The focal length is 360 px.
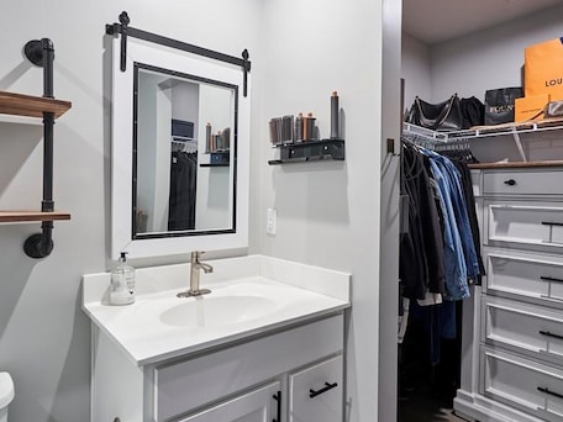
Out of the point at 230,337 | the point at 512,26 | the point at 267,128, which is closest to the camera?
the point at 230,337

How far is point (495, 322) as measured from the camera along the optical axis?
6.95 ft

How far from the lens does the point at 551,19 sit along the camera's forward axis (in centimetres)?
225

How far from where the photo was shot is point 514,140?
240 centimetres

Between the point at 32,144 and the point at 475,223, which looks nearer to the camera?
the point at 32,144

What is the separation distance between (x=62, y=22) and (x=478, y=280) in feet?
7.74

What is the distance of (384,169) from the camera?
139 centimetres

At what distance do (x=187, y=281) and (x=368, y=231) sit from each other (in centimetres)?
84

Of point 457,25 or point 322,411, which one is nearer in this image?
point 322,411

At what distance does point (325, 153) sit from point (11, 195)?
3.85 ft

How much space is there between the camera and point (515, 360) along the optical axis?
2039mm

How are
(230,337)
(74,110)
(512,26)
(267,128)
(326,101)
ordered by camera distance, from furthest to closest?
1. (512,26)
2. (267,128)
3. (326,101)
4. (74,110)
5. (230,337)

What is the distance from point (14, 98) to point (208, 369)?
99 cm

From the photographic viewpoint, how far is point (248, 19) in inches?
71.8

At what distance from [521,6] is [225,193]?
2.23m

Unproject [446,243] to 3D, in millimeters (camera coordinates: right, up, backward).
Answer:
(825, -160, -1828)

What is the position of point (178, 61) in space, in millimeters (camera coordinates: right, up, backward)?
(-460, 670, -1559)

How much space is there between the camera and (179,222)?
5.33 ft

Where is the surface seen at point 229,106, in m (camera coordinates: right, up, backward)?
(-0.26, 0.52, -1.76)

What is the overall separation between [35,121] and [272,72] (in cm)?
109

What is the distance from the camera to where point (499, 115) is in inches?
92.0

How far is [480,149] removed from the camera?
2.57 metres

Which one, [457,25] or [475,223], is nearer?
[475,223]
